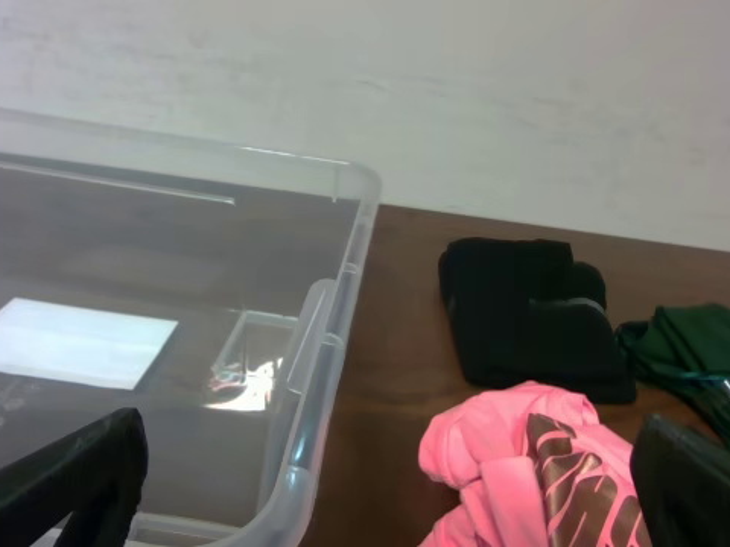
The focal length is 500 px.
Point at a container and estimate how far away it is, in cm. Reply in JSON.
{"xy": [181, 240], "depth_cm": 36.3}
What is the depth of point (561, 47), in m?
0.519
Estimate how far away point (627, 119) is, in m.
0.556
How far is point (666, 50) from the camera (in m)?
0.519
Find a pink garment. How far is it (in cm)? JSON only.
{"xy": [475, 458], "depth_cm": 25.3}
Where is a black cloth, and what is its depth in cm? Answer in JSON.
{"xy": [522, 295], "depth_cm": 40.1}
